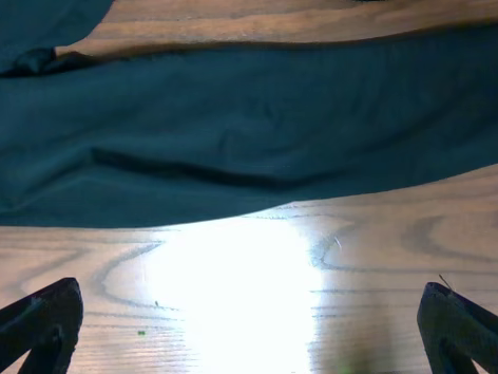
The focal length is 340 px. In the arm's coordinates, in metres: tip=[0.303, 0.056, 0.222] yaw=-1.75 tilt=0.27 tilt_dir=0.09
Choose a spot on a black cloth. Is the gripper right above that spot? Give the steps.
Black cloth: pixel (179, 136)
Going straight down, the gripper lands at: (269, 179)
Offset right in the picture ≈ -0.085 m
Offset up in the picture ≈ 0.039 m
Picture right, in the arm's axes = (cos(yaw), sin(yaw)) = (cos(-1.75), sin(-1.75)) = (-0.178, -0.984)
Picture up, in the arm's axes = (-sin(yaw), cos(yaw)) = (0.984, -0.178)
Move = offset right × picture right + offset up × picture up = -0.085 × (-0.178, -0.984) + 0.039 × (0.984, -0.178) = (0.054, 0.077) m
New position = tip + move = (0.303, 0.056) + (0.054, 0.077) = (0.357, 0.133) m
Length of the move = √(0.054² + 0.077²) = 0.094 m
Lined up (within 0.02 m)? 0.094 ≥ 0.02, so no
